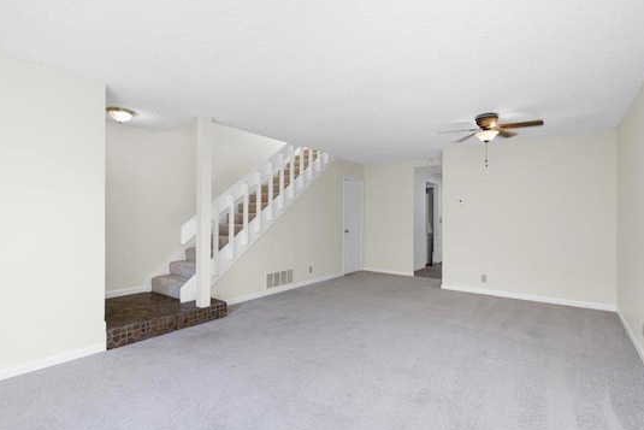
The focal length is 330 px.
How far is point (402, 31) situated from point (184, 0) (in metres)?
1.31

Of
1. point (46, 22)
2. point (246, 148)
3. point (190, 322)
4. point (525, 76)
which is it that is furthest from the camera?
point (246, 148)

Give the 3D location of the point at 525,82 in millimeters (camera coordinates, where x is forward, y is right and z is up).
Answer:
(2877, 1815, 1178)

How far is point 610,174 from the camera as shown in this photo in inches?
172

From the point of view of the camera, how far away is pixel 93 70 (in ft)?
9.42

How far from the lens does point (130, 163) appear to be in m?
4.76

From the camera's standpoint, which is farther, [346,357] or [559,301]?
[559,301]

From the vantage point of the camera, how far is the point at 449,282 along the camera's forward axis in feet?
18.6

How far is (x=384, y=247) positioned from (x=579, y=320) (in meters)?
3.84

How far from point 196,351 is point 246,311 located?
1.29 metres

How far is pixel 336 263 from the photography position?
6791 millimetres

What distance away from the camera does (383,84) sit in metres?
3.00

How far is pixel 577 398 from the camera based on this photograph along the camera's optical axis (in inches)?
86.6

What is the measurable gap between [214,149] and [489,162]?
4.68m

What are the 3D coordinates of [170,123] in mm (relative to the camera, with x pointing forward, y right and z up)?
(4502, -2016, 1220)

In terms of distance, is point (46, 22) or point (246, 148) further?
point (246, 148)

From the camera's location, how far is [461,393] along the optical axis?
2302 mm

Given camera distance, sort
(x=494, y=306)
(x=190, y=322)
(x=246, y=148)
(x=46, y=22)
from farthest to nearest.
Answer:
(x=246, y=148)
(x=494, y=306)
(x=190, y=322)
(x=46, y=22)

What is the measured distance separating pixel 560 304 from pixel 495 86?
11.6 feet

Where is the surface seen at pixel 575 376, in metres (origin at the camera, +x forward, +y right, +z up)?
(2.50, 2.01, -1.28)

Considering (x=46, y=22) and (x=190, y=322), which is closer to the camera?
(x=46, y=22)

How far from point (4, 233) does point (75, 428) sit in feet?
5.26

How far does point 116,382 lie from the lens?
8.30 ft
